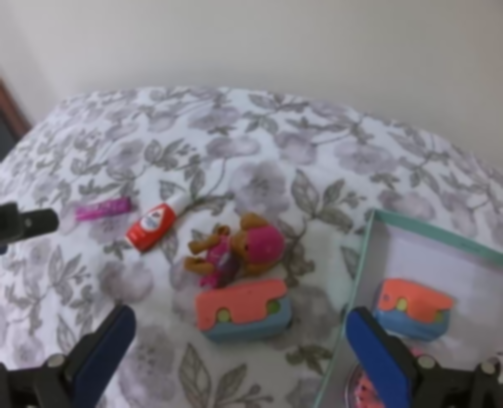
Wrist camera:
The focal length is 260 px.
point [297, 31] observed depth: 12.2 inches.
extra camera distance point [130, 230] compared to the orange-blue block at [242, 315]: 2.2 inches.
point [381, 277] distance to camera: 7.6 inches.
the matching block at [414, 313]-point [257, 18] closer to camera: The matching block at [414, 313].
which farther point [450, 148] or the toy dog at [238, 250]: Point [450, 148].
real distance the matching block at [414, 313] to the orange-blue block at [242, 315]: 5.3 inches.
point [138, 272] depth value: 8.7 inches.
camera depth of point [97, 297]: 8.2 inches.
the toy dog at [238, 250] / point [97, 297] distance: 6.0 inches.
